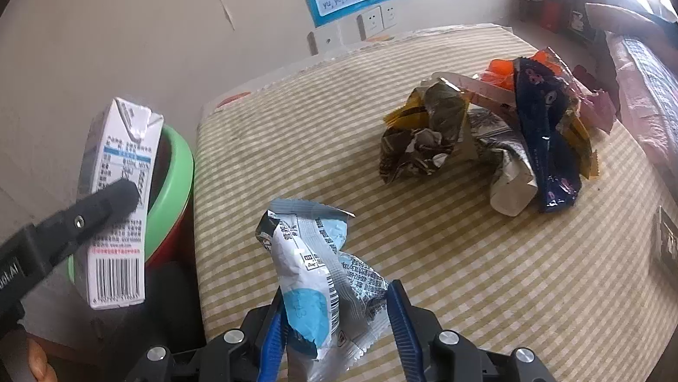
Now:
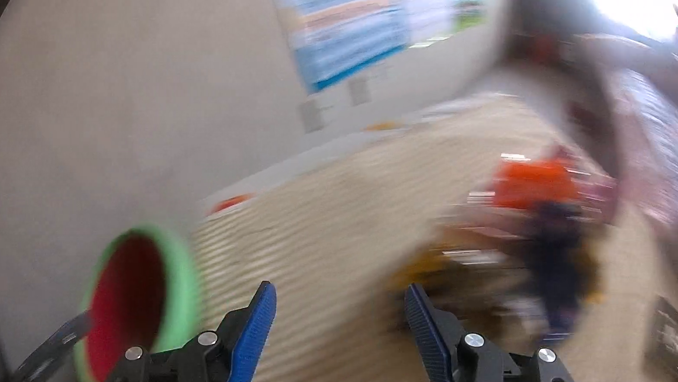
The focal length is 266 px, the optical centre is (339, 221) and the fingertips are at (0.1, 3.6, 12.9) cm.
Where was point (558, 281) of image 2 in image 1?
[551, 152]
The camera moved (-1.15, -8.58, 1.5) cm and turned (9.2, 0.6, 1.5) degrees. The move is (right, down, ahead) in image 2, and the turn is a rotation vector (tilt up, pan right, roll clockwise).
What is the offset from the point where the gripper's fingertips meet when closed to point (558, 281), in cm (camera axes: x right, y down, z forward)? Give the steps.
Same point in image 1: (551, 152)
Lens distortion: too large to triangulate
Estimated depth: about 14.2 cm
Right of the camera: about 16.1 cm
Down from the camera: about 4.4 cm
Offset = (right, down, depth) - fingertips = (16.1, 4.4, 14.2) - (0.1, 3.6, 12.9) = (16.0, 0.8, 1.3) cm
Between the fingers? no
